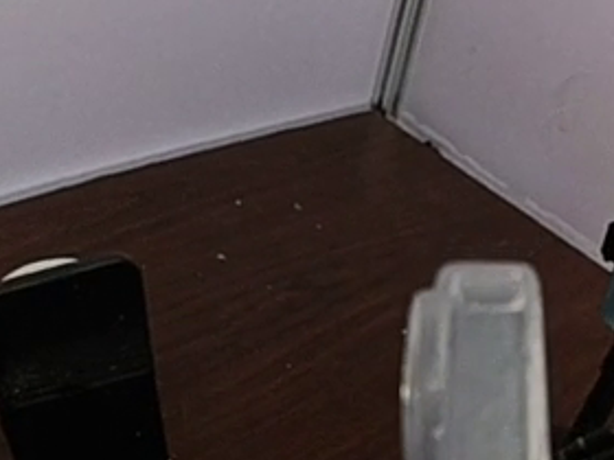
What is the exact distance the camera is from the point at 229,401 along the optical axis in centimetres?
51.5

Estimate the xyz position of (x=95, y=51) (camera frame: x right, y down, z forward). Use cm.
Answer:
(-20.6, -16.6, 67.7)

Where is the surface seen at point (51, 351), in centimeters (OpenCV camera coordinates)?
(-10.4, 4.8, 28.4)

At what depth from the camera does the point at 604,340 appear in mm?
614

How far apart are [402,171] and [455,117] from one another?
0.15m

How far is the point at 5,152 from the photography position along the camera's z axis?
0.67 meters

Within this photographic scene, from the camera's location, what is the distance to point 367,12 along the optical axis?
2.862 feet

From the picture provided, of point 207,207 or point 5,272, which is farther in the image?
point 207,207

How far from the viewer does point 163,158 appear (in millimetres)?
762

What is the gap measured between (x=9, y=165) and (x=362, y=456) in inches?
17.03

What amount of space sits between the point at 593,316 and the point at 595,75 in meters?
0.27

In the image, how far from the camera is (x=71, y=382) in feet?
0.96

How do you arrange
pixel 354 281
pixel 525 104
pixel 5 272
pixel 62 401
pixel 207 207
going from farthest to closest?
pixel 525 104 → pixel 207 207 → pixel 354 281 → pixel 5 272 → pixel 62 401

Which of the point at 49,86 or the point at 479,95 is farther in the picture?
the point at 479,95

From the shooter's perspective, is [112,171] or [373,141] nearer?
[112,171]

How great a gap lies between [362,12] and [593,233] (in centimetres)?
38.1

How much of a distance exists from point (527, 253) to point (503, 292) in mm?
668

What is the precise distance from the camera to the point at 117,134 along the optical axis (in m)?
0.74

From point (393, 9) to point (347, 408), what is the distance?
557 mm

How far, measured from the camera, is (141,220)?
671 mm

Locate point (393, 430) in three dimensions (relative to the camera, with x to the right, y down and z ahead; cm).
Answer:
(5.9, 14.3, 51.0)

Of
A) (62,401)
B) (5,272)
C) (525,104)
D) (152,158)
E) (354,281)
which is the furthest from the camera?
(525,104)

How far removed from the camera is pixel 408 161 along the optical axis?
0.83 m
